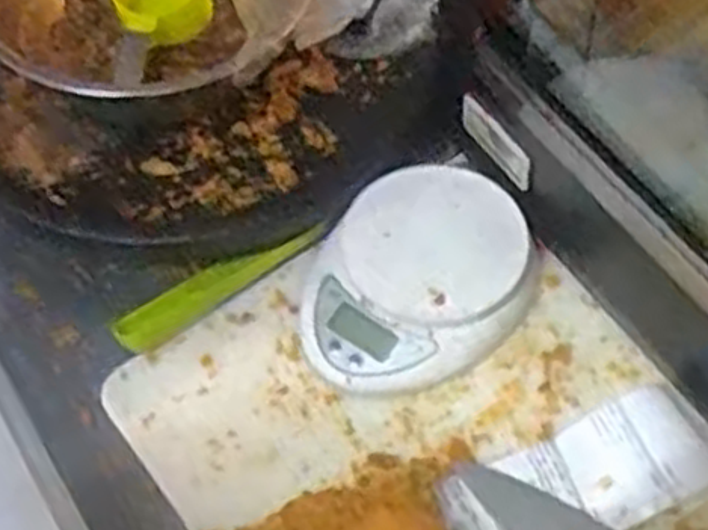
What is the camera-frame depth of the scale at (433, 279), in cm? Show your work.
Edge pixels: (306, 279), (536, 279)
Actual span parallel to the image plane ≈ 13.3 cm
Span in pixels = 536 - 306 = 230 px
Focal length ≈ 1070 px
Distance = focal length × actual span / span in pixels = 1070 × 13.3 / 230 = 61.9 cm
